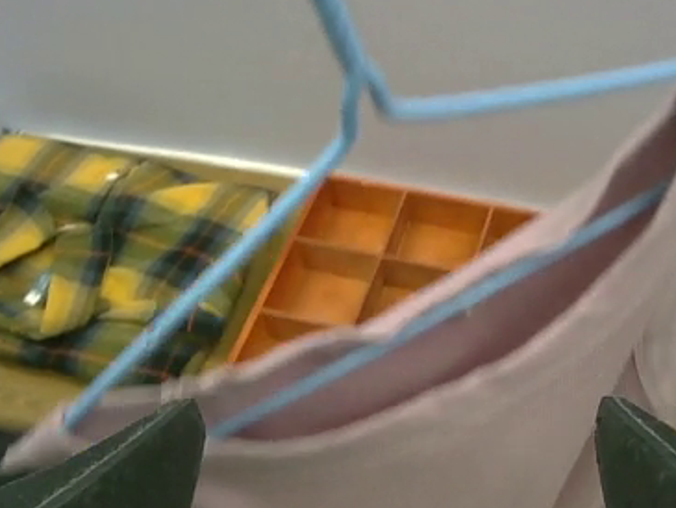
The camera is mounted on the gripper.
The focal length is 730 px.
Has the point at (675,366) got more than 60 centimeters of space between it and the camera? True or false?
false

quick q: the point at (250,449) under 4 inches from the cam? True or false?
false

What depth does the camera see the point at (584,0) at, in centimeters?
The camera is 56.7 centimeters from the point at (584,0).

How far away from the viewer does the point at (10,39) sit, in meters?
Somewhere near 0.815 meters.

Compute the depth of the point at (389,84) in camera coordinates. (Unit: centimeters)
Estimated at 69.0 centimeters.

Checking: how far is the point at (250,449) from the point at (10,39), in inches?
I get 27.7 inches.

